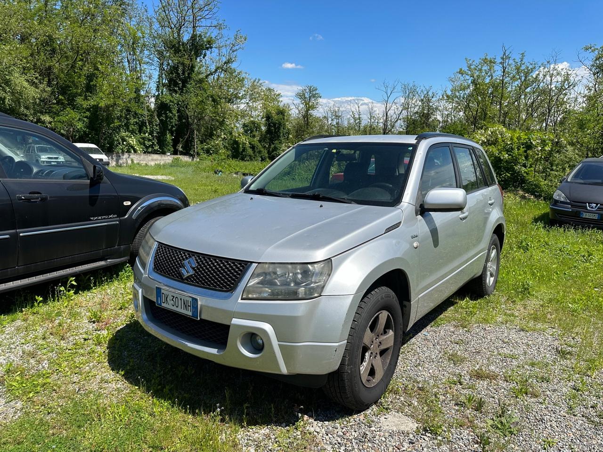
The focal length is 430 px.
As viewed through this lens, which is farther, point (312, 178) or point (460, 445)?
point (312, 178)

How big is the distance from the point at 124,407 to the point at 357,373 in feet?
5.08

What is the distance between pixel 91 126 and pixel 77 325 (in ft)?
88.4

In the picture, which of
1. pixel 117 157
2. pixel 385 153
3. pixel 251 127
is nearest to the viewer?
pixel 385 153

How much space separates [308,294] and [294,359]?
0.39 m

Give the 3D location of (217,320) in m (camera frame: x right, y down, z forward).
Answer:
(-0.50, 0.56, 2.54)

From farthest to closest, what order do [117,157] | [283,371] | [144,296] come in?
[117,157] → [144,296] → [283,371]

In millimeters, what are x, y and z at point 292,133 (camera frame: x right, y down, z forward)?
(-839, -8863, 41219)

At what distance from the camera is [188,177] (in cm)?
1956

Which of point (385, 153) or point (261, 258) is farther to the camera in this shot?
point (385, 153)

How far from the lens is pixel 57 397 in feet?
9.84

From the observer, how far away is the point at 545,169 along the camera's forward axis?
597 inches

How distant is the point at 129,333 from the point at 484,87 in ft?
78.4

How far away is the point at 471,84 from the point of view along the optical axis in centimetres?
2414

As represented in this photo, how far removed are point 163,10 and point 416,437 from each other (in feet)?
121

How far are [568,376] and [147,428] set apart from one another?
3.21 m

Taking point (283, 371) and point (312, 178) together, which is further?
point (312, 178)

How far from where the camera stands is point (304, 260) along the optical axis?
8.11ft

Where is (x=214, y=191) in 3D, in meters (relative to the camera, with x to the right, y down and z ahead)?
(-2.78, -1.11, 13.69)

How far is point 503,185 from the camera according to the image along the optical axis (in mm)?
15070

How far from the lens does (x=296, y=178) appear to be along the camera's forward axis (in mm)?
4105

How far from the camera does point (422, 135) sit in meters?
4.00

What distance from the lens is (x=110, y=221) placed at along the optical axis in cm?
489
